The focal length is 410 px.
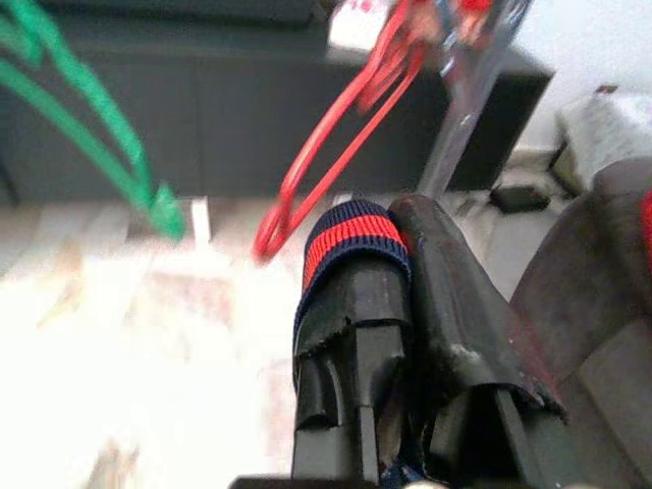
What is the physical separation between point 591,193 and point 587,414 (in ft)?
1.198

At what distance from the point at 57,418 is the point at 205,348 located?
286mm

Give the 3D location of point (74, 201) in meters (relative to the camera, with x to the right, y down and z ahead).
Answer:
(-0.530, -0.079, 0.866)

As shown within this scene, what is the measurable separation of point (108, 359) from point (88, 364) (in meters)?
0.038

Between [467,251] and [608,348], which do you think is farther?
[608,348]

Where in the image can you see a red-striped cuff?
[352, 233]

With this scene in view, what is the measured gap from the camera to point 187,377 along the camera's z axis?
2.775 feet

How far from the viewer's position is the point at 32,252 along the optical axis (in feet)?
3.263

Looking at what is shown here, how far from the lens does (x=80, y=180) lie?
0.839 m

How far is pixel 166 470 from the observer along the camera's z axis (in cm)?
73.0

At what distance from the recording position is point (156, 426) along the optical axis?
77.6cm

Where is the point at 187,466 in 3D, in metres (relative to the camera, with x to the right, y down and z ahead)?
(-0.249, 0.409, 0.738)

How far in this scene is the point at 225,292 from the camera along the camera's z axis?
997mm

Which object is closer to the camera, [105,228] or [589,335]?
[589,335]

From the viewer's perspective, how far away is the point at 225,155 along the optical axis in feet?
2.856

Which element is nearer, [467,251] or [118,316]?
[467,251]

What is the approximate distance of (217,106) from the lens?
0.790 m

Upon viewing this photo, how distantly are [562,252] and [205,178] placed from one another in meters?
0.723
